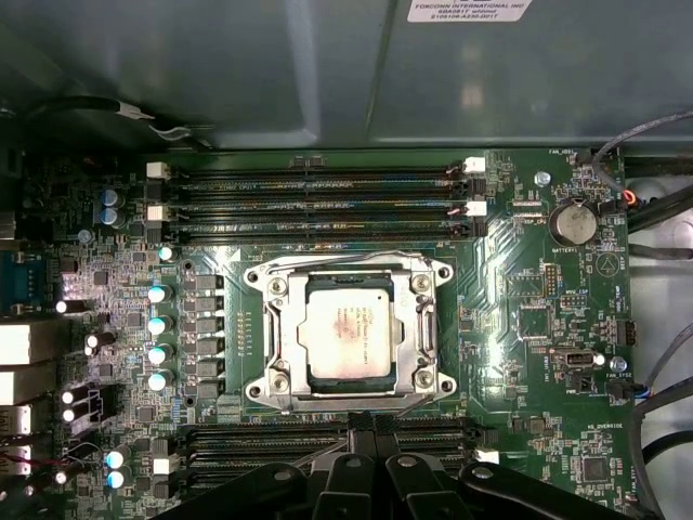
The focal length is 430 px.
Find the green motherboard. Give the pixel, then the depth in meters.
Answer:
(519, 325), 0.214 meters

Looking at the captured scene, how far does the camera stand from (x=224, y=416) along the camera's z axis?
20.8 cm

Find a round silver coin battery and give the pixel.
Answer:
(571, 223)

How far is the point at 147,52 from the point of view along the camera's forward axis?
13.1 cm

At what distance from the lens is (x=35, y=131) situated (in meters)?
0.166

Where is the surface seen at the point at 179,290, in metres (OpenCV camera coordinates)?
(-0.082, 0.012, 0.210)

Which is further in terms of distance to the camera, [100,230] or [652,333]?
[652,333]

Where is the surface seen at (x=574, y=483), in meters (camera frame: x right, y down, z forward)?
(0.114, 0.109, 0.212)

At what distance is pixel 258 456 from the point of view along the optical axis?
0.205 m

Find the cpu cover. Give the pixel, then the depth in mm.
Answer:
(417, 325), 205 mm

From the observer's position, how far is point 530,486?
0.099 meters

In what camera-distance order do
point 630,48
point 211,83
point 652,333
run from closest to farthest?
1. point 630,48
2. point 211,83
3. point 652,333

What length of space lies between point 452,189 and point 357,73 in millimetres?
86

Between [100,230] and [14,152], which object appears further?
[100,230]

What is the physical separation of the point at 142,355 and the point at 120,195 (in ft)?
0.259

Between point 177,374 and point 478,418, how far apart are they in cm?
15.0

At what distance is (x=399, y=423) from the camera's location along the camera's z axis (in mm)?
207

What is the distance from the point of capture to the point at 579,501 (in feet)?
0.301

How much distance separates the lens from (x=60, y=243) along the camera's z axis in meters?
0.209

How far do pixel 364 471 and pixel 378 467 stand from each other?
0.013m
